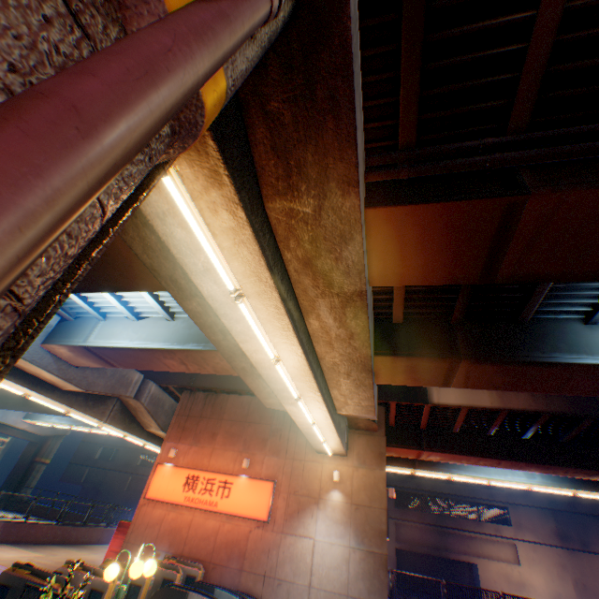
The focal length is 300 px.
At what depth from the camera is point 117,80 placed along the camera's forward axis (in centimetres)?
68

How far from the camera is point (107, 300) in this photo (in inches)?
480

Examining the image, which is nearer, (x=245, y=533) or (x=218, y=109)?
(x=218, y=109)

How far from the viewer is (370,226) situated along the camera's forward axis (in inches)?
219

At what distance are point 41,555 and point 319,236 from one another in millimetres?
21754

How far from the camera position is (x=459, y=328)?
9312mm

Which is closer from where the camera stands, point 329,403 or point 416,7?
point 416,7

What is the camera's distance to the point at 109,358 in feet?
43.4

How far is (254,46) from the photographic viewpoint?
2.01 m

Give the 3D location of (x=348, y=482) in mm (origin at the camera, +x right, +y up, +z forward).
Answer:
(2292, -8534, 13969)

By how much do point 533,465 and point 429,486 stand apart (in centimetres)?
2109

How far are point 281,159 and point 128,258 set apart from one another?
207 inches

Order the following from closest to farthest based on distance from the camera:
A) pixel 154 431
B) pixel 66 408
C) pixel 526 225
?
pixel 526 225 → pixel 66 408 → pixel 154 431

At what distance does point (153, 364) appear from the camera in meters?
12.9

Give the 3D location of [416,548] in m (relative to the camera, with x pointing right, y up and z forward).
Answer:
(11.95, -25.37, 30.47)

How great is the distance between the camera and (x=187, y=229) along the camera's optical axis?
4320 millimetres

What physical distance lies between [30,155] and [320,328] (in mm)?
6675

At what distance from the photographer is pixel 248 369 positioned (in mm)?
9602

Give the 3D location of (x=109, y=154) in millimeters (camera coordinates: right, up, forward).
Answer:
(-403, 307, 637)

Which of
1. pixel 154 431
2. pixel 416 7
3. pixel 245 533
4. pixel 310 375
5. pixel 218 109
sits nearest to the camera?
pixel 218 109

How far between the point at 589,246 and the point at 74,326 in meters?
17.2

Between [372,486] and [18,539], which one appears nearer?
[372,486]

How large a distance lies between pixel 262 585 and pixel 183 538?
425 centimetres
